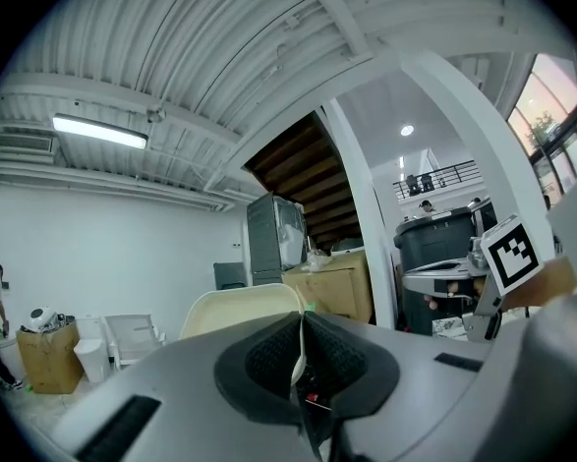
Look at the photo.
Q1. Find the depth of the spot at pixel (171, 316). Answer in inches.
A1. 72.3 inches

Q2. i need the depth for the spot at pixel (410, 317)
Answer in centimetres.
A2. 70.4 centimetres

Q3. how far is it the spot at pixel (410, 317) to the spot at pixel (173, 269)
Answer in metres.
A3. 3.032 metres

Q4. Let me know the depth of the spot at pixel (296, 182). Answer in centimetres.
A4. 214.6 centimetres

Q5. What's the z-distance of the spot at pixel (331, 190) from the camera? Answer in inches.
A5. 82.2 inches

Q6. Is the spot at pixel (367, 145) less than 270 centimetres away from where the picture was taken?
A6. No

